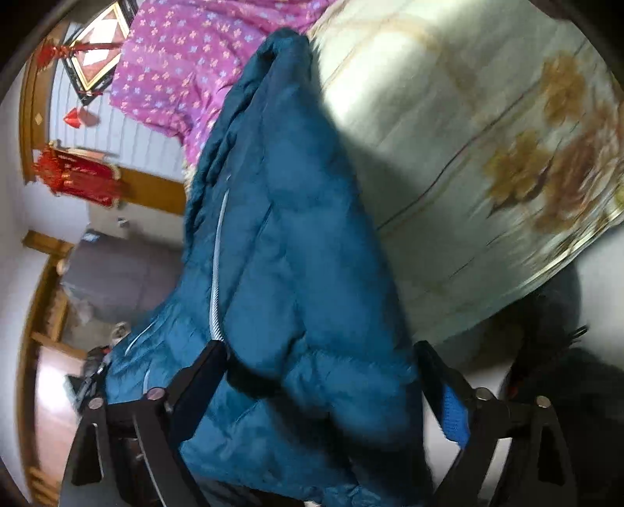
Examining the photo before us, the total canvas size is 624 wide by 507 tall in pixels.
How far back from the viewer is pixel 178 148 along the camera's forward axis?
3.981 feet

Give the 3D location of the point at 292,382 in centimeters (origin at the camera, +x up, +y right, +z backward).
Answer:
(-3.8, -0.8, -8.2)

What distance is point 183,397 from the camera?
64 mm

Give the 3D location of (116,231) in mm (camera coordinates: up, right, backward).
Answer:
(422, -1870, -1680)

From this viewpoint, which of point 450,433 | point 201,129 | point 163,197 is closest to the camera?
point 450,433

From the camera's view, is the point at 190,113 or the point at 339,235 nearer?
the point at 339,235

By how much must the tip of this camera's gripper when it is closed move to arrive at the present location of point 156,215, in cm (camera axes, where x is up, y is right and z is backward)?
(53.9, -129.9, -151.4)

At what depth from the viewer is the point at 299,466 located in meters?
0.065

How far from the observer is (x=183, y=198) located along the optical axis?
1.540m

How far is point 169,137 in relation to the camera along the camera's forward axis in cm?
104.4

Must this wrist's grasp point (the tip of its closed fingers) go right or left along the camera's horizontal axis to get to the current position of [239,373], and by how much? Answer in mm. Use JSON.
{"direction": "left", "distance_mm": 35}

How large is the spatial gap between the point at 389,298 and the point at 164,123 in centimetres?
147.5

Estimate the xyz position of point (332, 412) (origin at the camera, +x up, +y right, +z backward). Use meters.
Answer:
(-0.045, 0.006, -0.070)

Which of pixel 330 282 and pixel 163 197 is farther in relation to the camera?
pixel 163 197

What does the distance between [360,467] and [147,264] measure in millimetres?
1931

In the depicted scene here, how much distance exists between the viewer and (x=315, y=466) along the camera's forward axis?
6.4 cm

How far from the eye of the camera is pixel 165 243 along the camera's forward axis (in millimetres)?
1916

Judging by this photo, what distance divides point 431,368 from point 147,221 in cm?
222.8

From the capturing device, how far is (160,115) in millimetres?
893

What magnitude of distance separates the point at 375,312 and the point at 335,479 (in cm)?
6.1

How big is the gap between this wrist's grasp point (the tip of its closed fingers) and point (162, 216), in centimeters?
205.0

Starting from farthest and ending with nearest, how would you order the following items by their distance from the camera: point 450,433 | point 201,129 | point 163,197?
point 163,197 > point 201,129 > point 450,433

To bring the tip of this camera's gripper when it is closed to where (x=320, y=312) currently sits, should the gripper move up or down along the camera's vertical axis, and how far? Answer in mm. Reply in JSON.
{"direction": "up", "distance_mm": 25}

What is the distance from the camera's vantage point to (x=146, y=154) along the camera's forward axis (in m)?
1.186

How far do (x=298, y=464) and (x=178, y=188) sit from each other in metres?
1.837

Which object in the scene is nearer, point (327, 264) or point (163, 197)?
point (327, 264)
